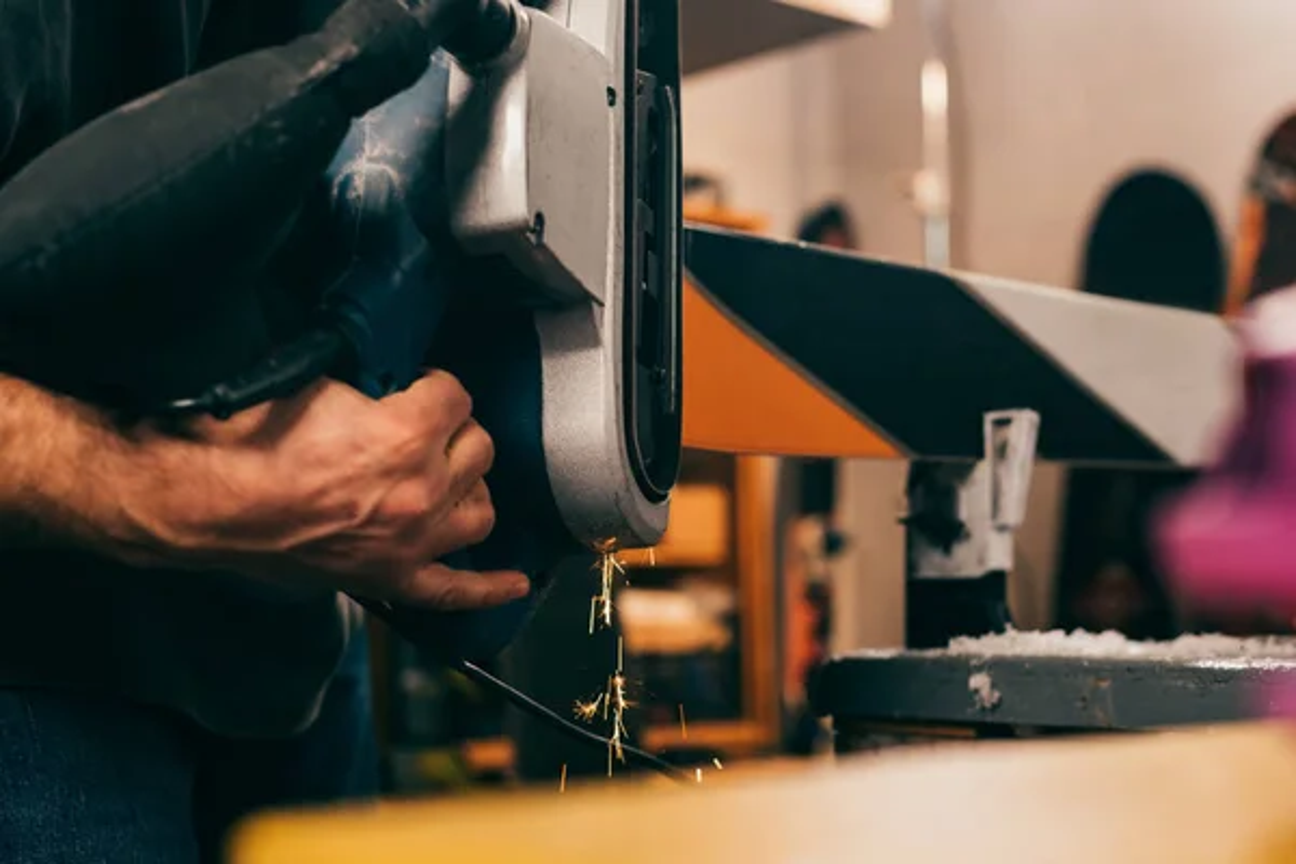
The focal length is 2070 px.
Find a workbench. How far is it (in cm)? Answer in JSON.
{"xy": [1046, 685], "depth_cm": 153.5}
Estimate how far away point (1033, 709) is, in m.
1.541
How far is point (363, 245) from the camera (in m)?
1.351
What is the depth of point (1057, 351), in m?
1.839
